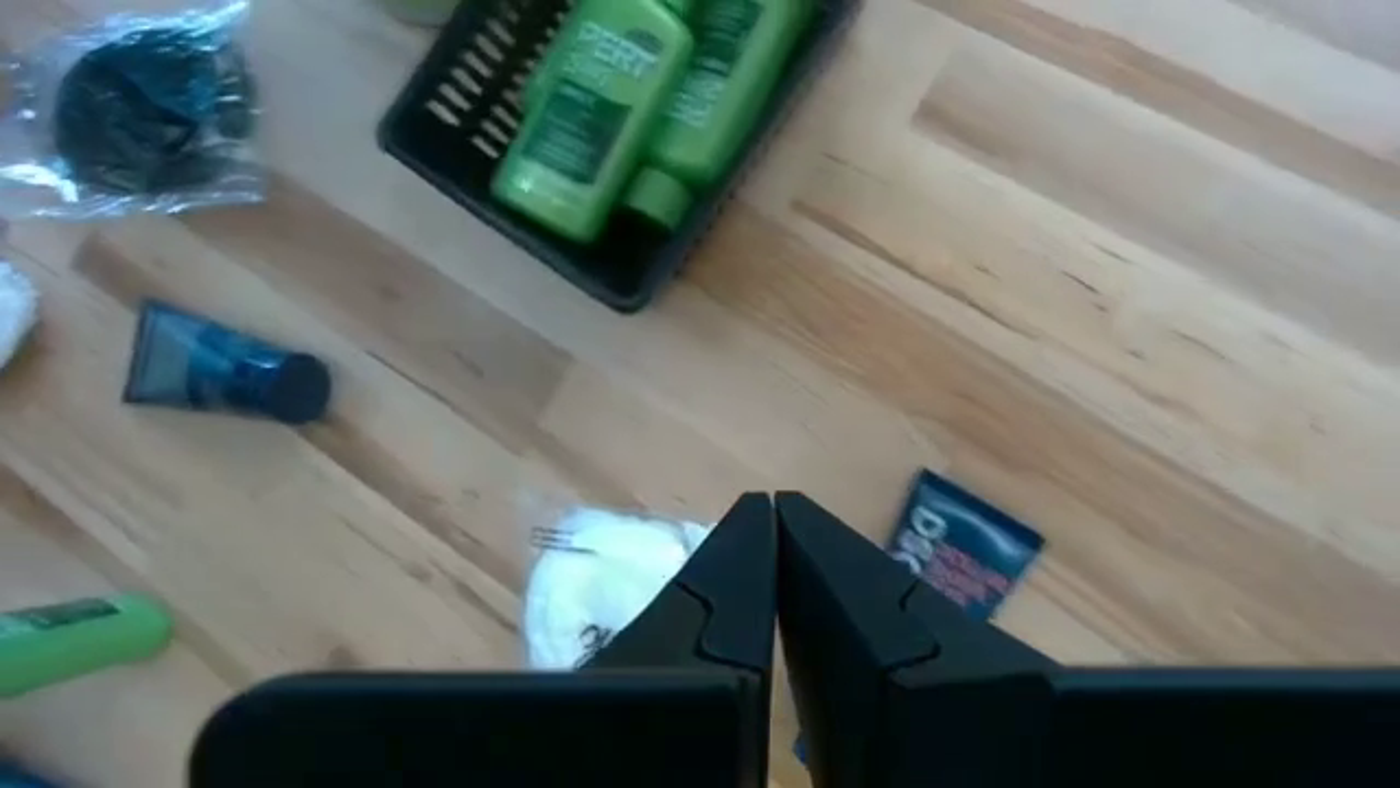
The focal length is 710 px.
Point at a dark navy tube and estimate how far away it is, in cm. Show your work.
Position in the image: (959, 546)
Opposite edges: (902, 510), (1017, 582)
Size in the image = √((1017 − 902)² + (582 − 510)²) = 136 px
Physical size ≈ 4.3 cm
Depth = focal length × physical size ÷ size in the image = 710 × 4.3 ÷ 136 = 22.4 cm
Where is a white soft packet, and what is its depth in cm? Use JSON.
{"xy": [609, 581], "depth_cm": 23.4}
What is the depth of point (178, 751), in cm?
28.2
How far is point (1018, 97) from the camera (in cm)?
24.9
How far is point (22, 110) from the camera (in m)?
0.320
